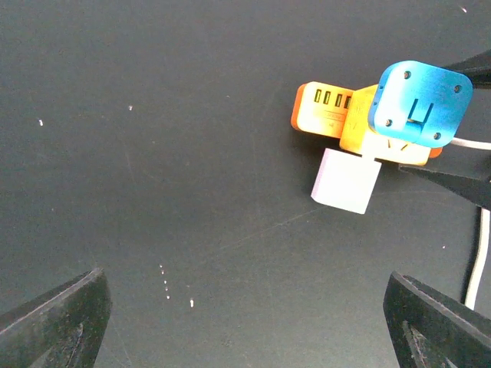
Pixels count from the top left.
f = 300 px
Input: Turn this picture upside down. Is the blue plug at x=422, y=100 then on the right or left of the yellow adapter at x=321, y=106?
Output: left
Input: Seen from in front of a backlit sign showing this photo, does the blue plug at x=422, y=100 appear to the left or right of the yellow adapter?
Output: right
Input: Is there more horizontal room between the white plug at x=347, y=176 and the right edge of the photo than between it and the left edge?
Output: no
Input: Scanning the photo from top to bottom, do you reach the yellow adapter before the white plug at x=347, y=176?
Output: yes
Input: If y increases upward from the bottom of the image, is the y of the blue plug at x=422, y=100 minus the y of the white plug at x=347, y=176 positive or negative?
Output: positive
